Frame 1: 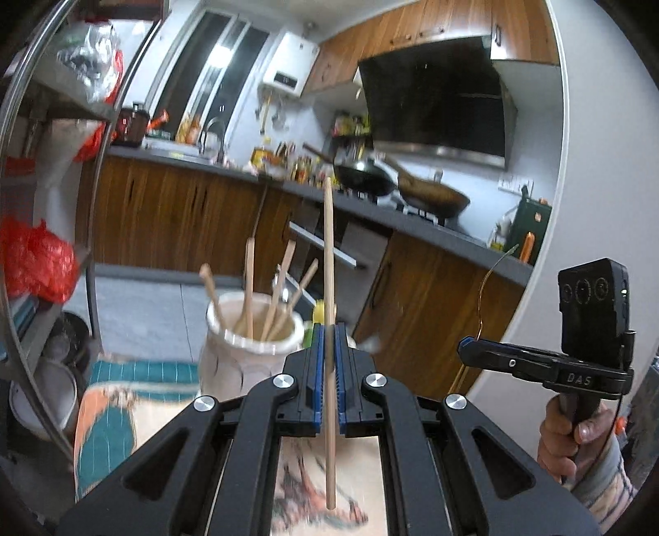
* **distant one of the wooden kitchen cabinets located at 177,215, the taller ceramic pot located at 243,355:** the wooden kitchen cabinets
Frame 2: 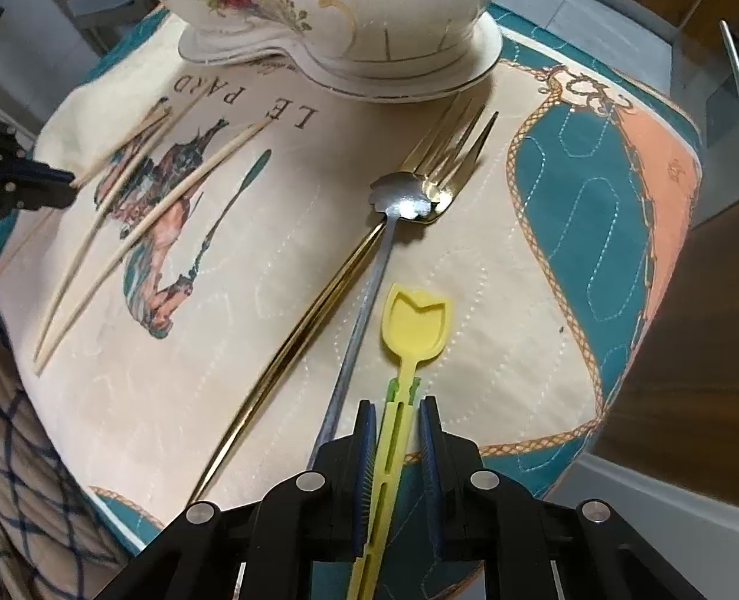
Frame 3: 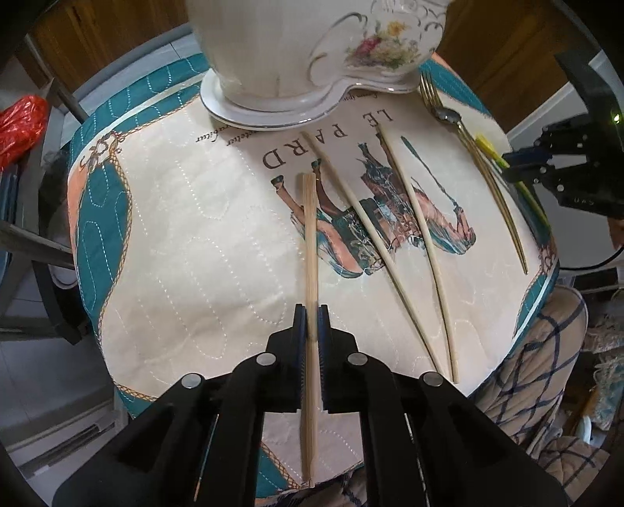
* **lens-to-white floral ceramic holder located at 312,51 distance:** 8 centimetres
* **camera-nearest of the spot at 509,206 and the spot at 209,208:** the spot at 209,208
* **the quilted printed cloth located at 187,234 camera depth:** 13 centimetres
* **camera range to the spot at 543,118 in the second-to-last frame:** 14 centimetres
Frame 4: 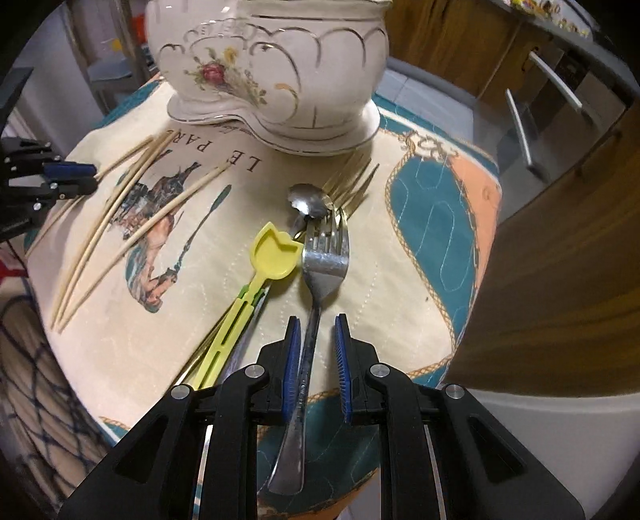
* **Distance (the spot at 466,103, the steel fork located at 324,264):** 161 centimetres
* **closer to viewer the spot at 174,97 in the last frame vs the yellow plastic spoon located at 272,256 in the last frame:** the yellow plastic spoon located at 272,256 in the last frame
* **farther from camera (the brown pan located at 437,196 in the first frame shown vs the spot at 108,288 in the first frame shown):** the spot at 108,288 in the first frame shown
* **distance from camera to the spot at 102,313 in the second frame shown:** 15 centimetres
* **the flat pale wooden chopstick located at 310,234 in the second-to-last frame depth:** 14 centimetres
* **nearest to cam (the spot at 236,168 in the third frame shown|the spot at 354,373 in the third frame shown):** the spot at 354,373 in the third frame shown
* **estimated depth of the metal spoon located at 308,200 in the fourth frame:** 14 centimetres
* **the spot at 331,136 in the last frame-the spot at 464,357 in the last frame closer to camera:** the spot at 331,136 in the last frame
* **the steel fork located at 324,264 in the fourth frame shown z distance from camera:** 12 centimetres
